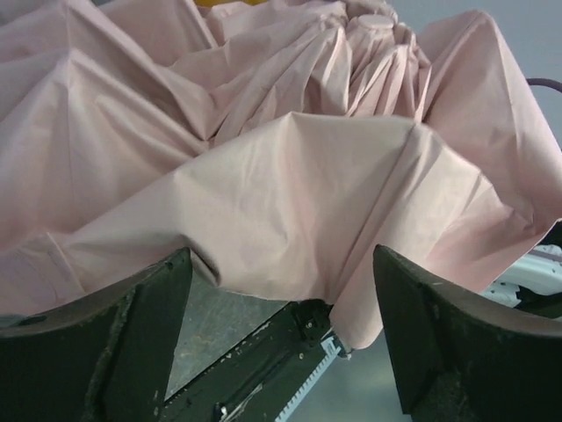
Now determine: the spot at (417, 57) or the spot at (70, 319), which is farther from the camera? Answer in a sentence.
It would be the spot at (417, 57).
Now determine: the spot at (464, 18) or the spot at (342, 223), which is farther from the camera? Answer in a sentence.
It would be the spot at (464, 18).
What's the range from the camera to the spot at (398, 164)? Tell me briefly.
Depth: 16.5 centimetres.
